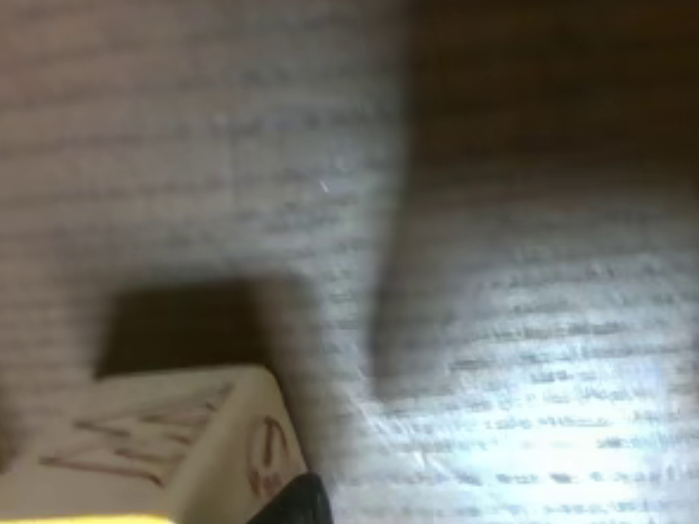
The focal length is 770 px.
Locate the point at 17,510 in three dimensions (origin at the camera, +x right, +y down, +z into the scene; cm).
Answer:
(-3.8, 2.9, 9.9)

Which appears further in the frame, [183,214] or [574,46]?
[183,214]

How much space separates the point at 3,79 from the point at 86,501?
0.05 metres

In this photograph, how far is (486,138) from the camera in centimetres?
9.2

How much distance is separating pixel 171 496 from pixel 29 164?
0.159 ft

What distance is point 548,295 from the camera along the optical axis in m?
0.10

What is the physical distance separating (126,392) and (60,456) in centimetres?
1.4

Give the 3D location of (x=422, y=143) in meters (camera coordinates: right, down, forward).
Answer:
(0.009, -0.015, 0.094)

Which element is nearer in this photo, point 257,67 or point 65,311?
point 257,67

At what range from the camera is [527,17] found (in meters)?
0.09

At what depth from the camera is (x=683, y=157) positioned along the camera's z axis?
86mm

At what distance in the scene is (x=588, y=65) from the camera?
3.33 inches

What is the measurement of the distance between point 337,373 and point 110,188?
39mm

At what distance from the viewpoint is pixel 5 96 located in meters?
0.11

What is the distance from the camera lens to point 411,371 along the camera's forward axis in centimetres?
10.9

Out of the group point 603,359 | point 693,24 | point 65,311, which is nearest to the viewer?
point 693,24

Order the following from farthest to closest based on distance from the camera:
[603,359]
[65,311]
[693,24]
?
1. [65,311]
2. [603,359]
3. [693,24]

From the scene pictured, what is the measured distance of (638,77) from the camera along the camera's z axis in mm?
84

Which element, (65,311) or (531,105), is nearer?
(531,105)

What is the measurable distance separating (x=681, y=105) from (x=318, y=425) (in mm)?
69

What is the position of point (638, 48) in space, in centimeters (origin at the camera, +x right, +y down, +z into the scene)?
(3.3, -2.4, 8.2)

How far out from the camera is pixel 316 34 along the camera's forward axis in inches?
3.64
